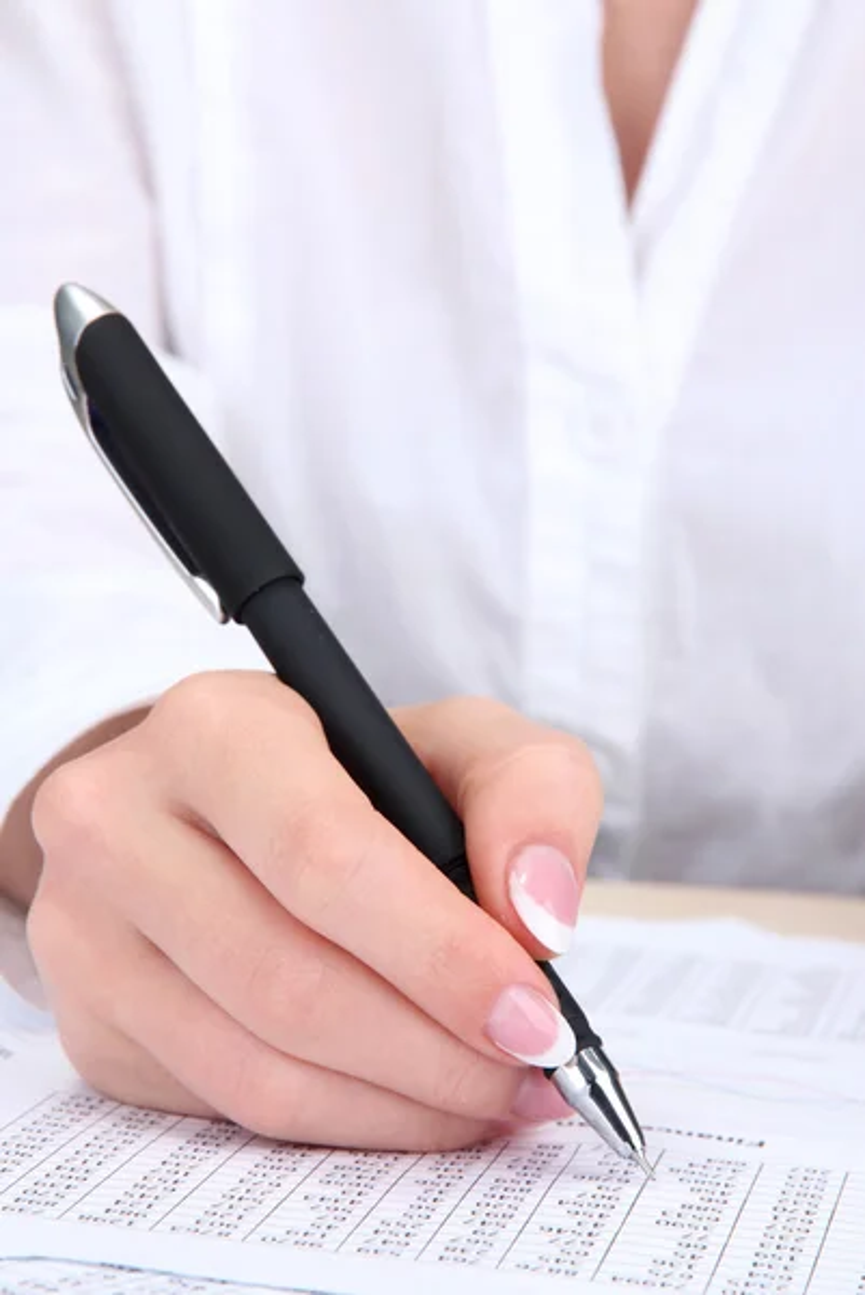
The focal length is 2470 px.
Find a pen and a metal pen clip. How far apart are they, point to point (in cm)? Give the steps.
Pen: at (281, 626), depth ~ 31.7 cm
Metal pen clip: at (67, 335), depth ~ 33.1 cm
Difference in the image plane ~ 4.9 cm
Depth difference = 33.1 - 31.7 = 1.4 cm
Distance = sqrt(difference in the image plane**2 + depth difference**2) = sqrt(4.9**2 + 1.4**2) = 5.1 cm
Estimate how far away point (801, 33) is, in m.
0.442
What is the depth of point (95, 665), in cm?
37.1
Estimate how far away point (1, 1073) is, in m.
0.339
